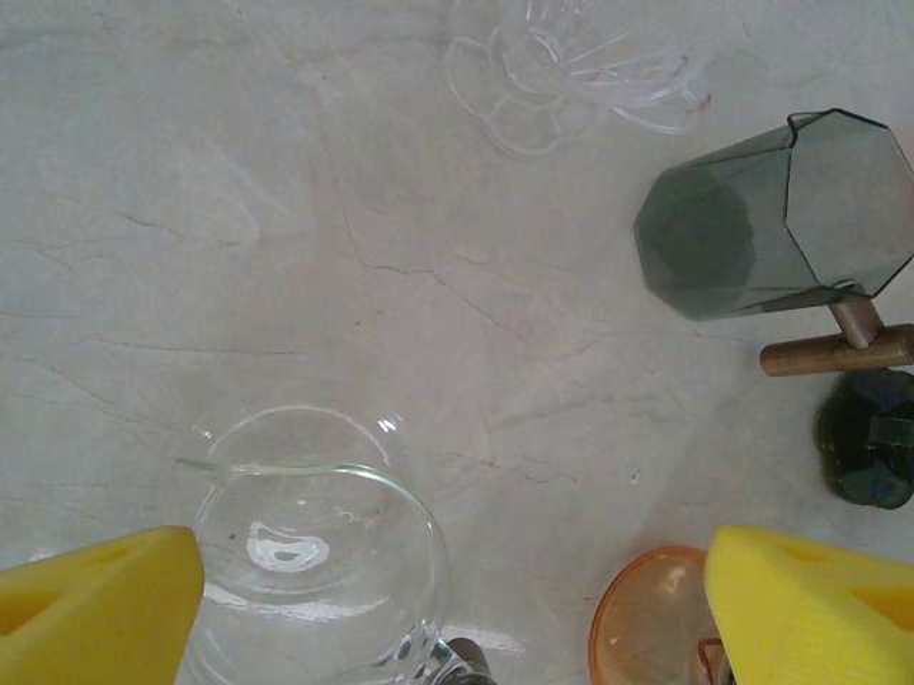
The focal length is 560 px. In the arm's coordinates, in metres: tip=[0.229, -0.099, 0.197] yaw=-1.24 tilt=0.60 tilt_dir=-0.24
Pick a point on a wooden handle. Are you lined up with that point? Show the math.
Wooden handle: pixel (817, 356)
Where the gripper would land if it went straight down: (316, 437)
Offset right in the image ~ 0.250 m
Offset up in the image ~ 0.037 m
Image right, in the arm's axes = (cos(yaw), sin(yaw)) = (cos(-1.24), sin(-1.24)) = (0.325, -0.946)
Image up, in the arm's axes = (-sin(yaw), cos(yaw)) = (0.946, 0.325)
Move = offset right * image right + offset up * image up = 0.250 * (0.325, -0.946) + 0.037 * (0.946, 0.325) = (0.116, -0.224) m
New position = tip + move = (0.229, -0.099) + (0.116, -0.224) = (0.345, -0.323) m
Length of the move = sqrt(0.116**2 + (-0.224)**2) = 0.252 m
Lined up (within 0.02 m)? 0.252 >= 0.02, so no
